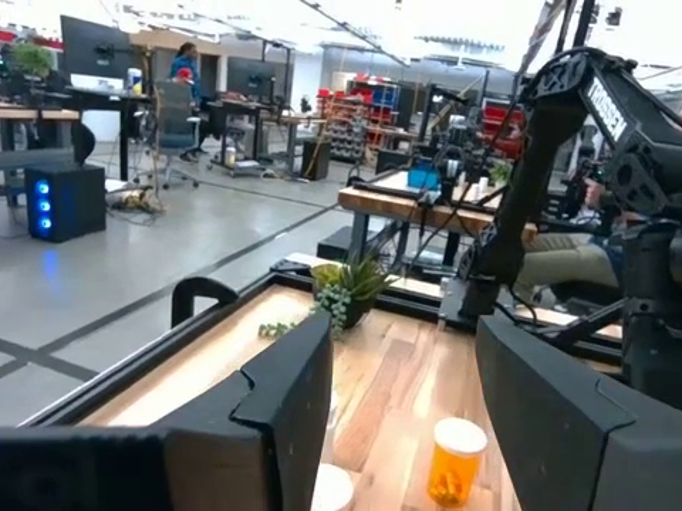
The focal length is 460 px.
Comparing the table at (402, 398) with the point at (17, 175), the object at greater depth is the point at (17, 175).
The point at (12, 335) appears at a camera distance of 229.9 centimeters.
By my estimate, the point at (419, 325) is 76.9 centimeters from the camera.
When the point at (570, 112) and the point at (631, 310) are compared by camera distance, the farther is the point at (570, 112).
Going straight from the point at (17, 175) to the table at (402, 398) covers 420.1 centimeters.
The distance from the camera to the point at (272, 415) is 6.6 centimeters.
The direct distance between the point at (12, 335) and the point at (419, 325) works out to 231.6 centimeters.
